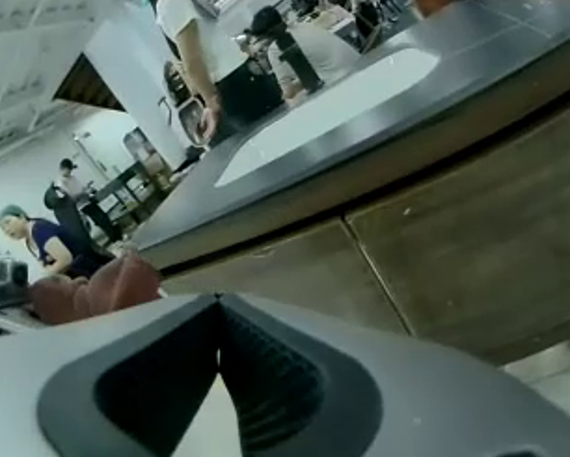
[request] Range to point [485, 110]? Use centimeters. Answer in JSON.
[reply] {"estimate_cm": 25}
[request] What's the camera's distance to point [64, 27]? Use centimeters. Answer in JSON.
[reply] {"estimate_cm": 209}
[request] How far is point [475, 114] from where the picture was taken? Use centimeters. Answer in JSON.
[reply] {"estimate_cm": 26}
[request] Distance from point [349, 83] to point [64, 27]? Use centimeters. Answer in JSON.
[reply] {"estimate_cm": 369}
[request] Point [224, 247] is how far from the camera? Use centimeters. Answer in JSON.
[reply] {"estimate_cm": 43}
